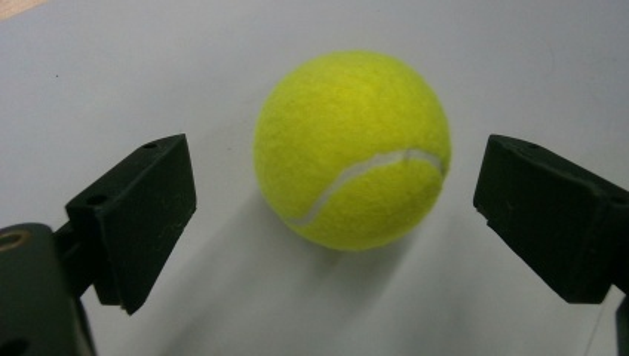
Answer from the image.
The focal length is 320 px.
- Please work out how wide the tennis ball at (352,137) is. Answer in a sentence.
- Measured across, the tennis ball at (352,137) comes to 59 mm.
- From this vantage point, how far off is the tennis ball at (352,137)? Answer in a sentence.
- The distance between the lens and the tennis ball at (352,137) is 82 mm.
